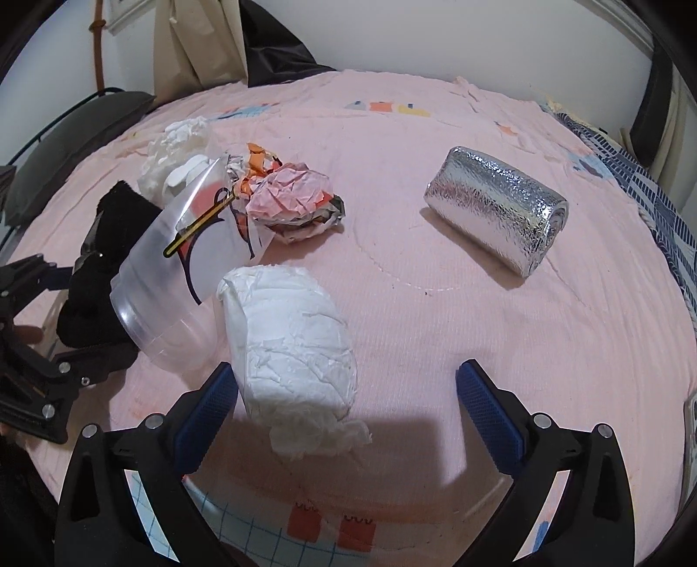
pixel 468,501–pixel 253,398 distance (cm) ... 9.5
lens-to-pixel 283,113 distance (cm) ... 30.8
camera-nearest of pixel 253,398 and pixel 544,143 ... pixel 253,398
pixel 563,237 camera depth (cm) ... 16.0
pixel 222,500 depth value (cm) ... 7.8
depth of pixel 468,501 (cm) ... 7.5
3D distance between pixel 490,214 and pixel 283,113 (cm) ... 31.9
pixel 563,237 distance from pixel 222,500 (cm) ... 27.6
